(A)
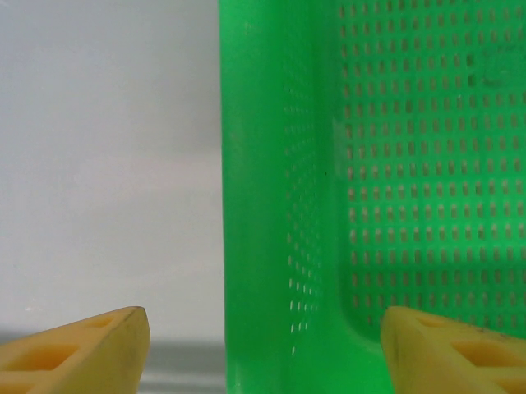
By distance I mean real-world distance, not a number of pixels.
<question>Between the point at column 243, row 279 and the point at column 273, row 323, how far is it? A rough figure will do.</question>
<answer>15mm</answer>
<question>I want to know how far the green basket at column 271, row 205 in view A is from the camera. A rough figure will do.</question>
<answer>92mm</answer>
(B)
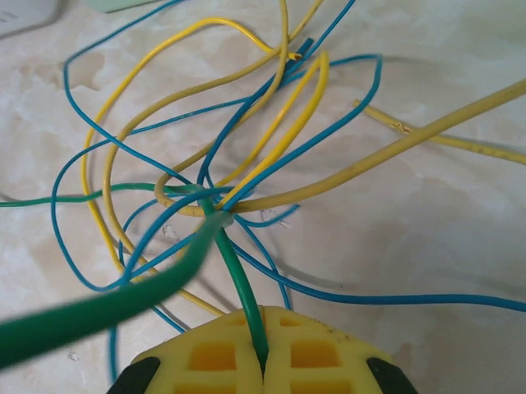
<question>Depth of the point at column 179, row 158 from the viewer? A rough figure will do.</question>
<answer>166mm</answer>
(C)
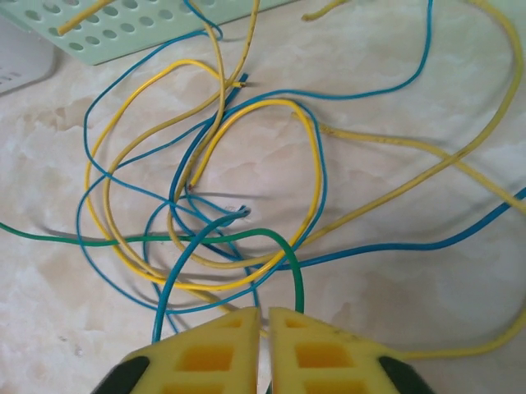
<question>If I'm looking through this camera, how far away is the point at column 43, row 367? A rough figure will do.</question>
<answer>194mm</answer>
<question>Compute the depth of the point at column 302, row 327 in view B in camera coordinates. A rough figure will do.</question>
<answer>76mm</answer>
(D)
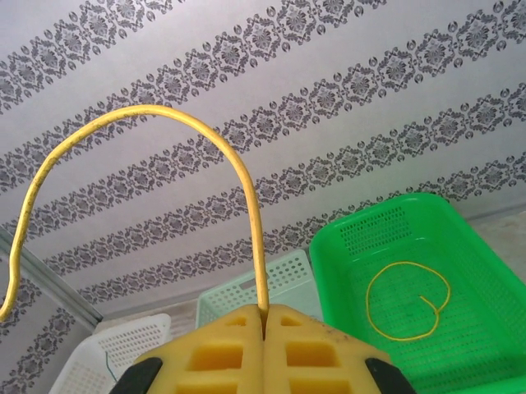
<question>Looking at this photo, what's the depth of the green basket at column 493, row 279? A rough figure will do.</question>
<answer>451mm</answer>
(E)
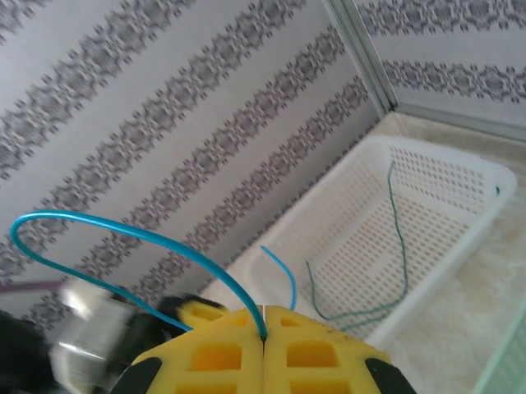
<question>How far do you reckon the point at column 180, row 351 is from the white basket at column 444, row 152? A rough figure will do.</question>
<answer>485mm</answer>
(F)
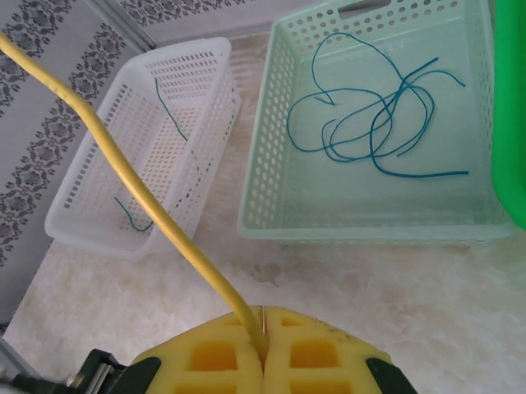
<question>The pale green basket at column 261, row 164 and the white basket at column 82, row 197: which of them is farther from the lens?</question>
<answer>the white basket</answer>
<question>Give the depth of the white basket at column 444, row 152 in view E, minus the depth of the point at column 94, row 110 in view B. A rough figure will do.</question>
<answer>261mm</answer>
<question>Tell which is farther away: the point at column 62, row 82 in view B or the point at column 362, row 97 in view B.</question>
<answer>the point at column 62, row 82 in view B</answer>
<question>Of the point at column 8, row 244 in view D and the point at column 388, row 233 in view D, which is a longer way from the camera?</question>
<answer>the point at column 8, row 244 in view D</answer>
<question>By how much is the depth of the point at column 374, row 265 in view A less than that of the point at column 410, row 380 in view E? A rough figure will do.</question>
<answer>226mm</answer>
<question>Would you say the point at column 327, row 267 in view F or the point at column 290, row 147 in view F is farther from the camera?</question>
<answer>the point at column 290, row 147 in view F</answer>
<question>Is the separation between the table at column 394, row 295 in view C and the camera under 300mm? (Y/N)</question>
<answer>Y</answer>
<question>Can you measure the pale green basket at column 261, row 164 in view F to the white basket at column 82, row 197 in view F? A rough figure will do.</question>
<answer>339mm</answer>
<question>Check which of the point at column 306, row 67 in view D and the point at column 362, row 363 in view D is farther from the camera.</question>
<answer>the point at column 306, row 67 in view D</answer>
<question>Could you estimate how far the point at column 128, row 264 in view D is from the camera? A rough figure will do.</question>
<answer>854mm</answer>
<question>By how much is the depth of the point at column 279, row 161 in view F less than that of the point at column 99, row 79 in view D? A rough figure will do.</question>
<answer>139mm</answer>
